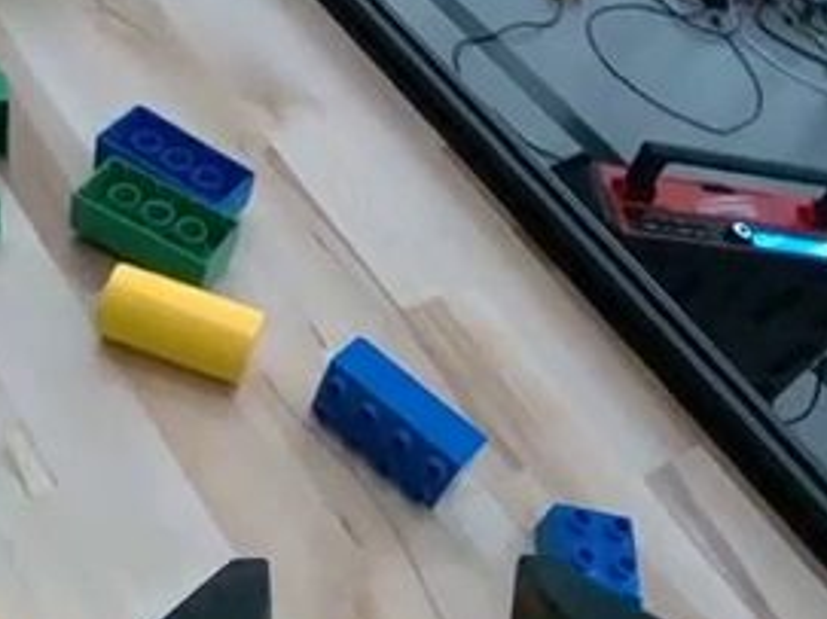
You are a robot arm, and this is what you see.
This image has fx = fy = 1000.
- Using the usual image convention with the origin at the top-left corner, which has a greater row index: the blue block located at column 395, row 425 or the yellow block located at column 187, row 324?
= the blue block
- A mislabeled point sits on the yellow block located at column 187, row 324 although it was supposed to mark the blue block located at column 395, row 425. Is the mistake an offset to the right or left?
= left
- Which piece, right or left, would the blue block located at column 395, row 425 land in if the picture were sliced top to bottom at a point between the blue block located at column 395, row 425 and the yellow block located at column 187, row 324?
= right
